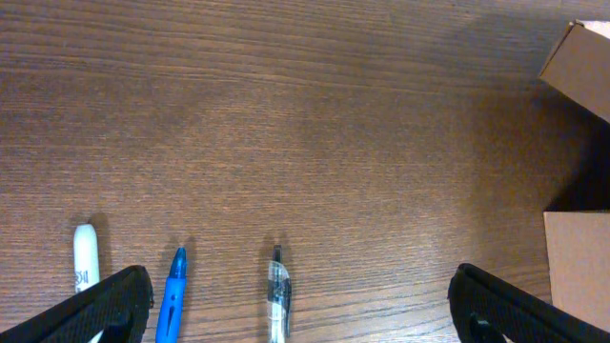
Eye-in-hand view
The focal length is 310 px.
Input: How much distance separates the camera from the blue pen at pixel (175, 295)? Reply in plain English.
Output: Around 17.3 cm.
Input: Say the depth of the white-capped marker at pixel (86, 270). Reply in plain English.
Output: Approximately 16.5 cm.
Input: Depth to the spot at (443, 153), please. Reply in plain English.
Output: Its depth is about 22.4 cm.
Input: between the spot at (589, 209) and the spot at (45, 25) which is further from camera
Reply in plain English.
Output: My answer is the spot at (589, 209).
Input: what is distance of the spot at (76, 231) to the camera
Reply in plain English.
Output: Around 16.9 cm.
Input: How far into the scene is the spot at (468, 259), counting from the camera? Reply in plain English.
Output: About 21.8 cm.
